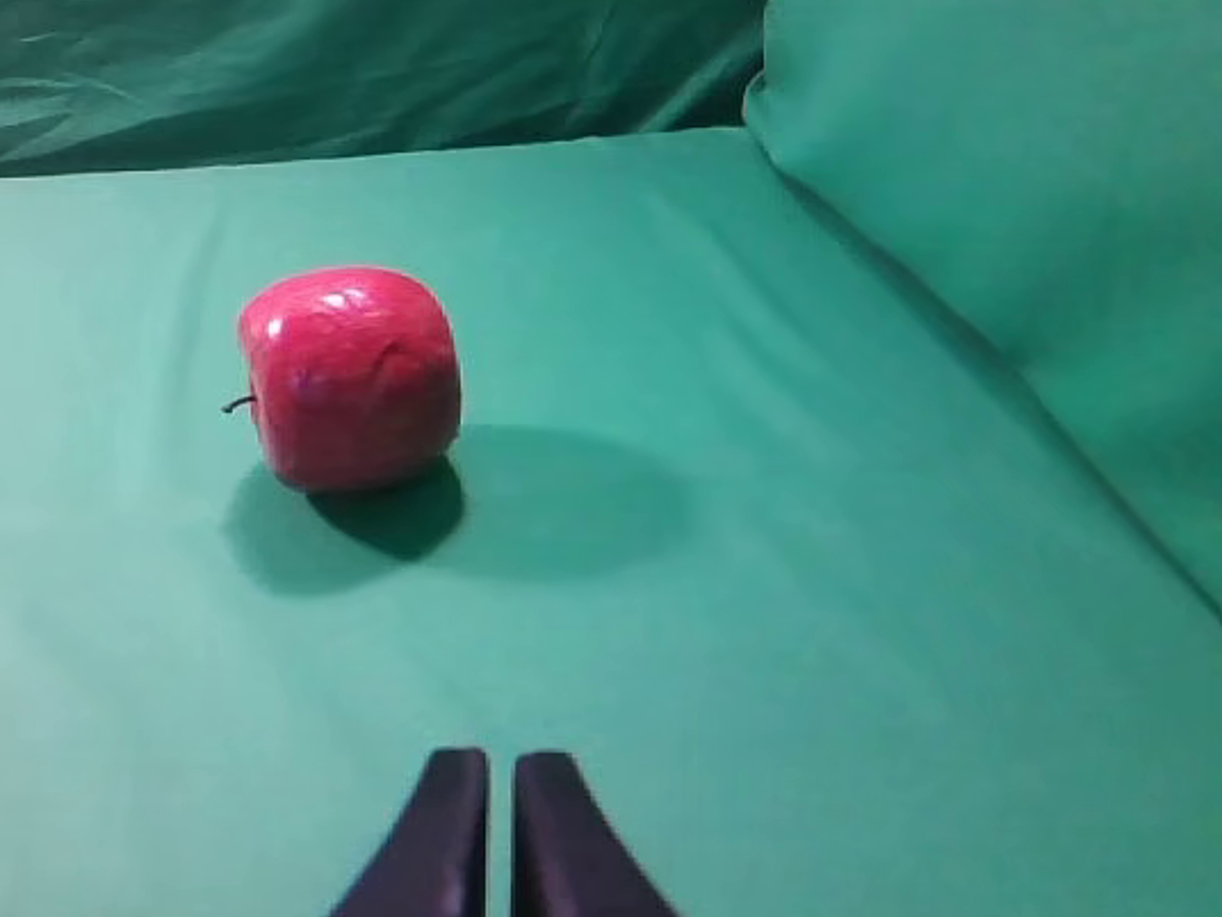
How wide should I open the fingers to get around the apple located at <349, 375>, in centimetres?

6.7 cm

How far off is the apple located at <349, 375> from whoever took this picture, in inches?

13.7 in

